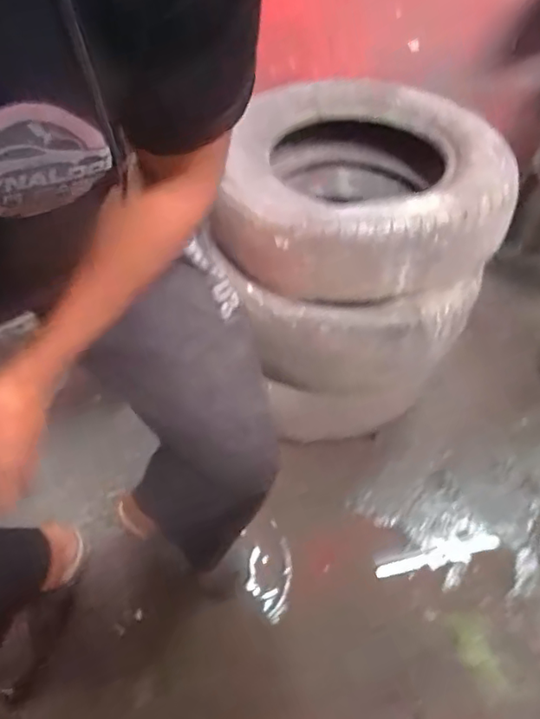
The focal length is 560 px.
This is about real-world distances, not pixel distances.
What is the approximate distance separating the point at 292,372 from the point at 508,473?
1.677 ft

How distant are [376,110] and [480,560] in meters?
0.873

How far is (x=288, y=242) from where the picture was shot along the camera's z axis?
0.854 meters

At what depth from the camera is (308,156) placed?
4.036 feet

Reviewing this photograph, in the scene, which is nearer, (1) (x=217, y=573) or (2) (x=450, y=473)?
(1) (x=217, y=573)

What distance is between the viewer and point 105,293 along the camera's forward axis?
0.493 m

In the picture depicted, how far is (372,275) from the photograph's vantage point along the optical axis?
0.867m

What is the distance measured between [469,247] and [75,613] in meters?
0.877

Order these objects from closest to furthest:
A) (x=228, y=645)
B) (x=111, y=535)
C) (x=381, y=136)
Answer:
(x=228, y=645) < (x=111, y=535) < (x=381, y=136)

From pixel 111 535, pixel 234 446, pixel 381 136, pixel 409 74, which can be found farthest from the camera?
pixel 409 74

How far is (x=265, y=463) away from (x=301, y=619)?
1.352 feet

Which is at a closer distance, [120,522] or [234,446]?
[234,446]

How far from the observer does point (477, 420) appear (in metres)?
1.205

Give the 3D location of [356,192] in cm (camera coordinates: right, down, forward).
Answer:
(18.8, -36.1, 120.2)

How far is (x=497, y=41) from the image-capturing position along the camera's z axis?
1.171 meters

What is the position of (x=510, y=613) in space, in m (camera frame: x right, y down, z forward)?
(0.415, 0.440, 0.954)

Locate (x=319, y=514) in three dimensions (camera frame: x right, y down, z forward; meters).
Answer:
(0.092, 0.288, 1.025)

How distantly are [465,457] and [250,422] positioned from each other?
698mm

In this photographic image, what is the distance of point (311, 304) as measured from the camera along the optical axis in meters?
0.908

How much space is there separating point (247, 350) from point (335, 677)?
0.580 meters

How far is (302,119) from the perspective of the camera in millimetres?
1109

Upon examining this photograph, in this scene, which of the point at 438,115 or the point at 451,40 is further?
the point at 451,40

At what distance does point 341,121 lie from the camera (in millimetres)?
1092
